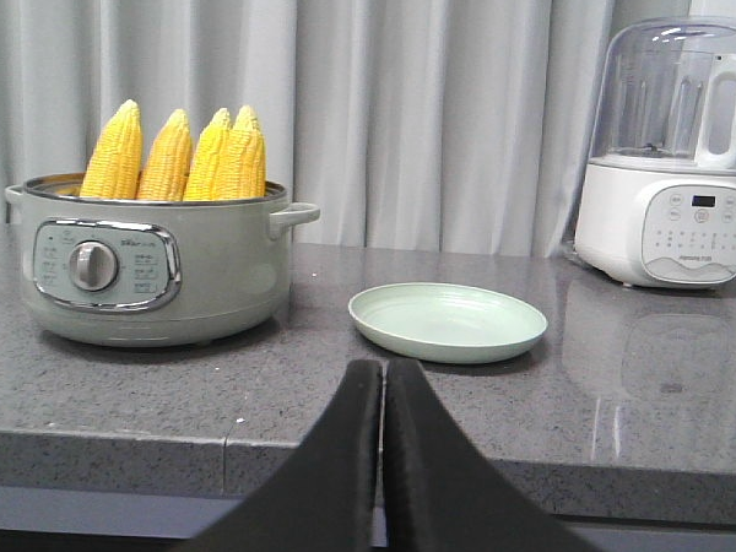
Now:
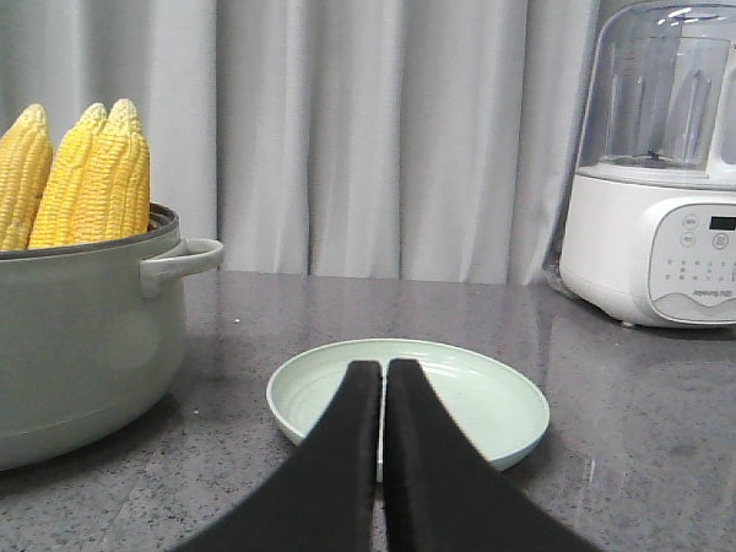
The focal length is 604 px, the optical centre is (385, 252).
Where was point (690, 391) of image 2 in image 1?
[664, 327]
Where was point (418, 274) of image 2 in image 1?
[456, 247]
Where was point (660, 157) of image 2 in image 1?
[658, 149]
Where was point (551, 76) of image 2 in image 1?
[569, 82]
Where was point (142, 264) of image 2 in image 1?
[271, 215]
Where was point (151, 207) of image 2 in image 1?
[265, 183]
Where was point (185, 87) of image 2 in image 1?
[270, 93]
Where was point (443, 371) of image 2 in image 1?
[471, 306]
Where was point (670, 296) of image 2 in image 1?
[659, 260]
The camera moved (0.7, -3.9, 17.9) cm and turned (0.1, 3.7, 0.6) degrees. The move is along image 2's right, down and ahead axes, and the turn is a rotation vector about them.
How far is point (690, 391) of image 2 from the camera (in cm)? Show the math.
In image 1: (664, 327)
Lens distortion: small
Without the rotation = (664, 327) rotated by (-0.1, -3.7, -0.6) degrees = (619, 323)
Parallax in x = 619 - 690 = -71 px
Pixels from centre = 619 - 385 = 234 px
Depth = (focal length * move right - pixels from centre * move ahead) / parallax = (604 * 0.7 - 234 * 17.9) / (-71) = (422.8 - 4188.6) / (-71) = -3765.8 / (-71) = 53.0 cm
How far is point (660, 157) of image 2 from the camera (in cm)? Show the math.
In image 1: (658, 149)
Lens distortion: small
Without the rotation = (658, 149) rotated by (-0.1, -3.7, -0.6) degrees = (611, 150)
Parallax in x = 611 - 660 = -49 px
Pixels from centre = 611 - 385 = 226 px
Depth = (focal length * move right - pixels from centre * move ahead) / parallax = (604 * 0.7 - 226 * 17.9) / (-49) = (422.8 - 4045.4) / (-49) = -3622.6 / (-49) = 73.9 cm
